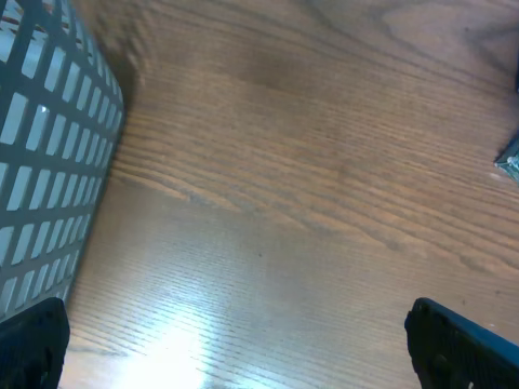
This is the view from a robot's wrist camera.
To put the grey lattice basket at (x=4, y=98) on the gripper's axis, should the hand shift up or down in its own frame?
up

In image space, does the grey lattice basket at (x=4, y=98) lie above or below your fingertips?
above

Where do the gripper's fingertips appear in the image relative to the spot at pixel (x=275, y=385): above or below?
above

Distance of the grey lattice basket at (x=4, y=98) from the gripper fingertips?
about 0.157 m

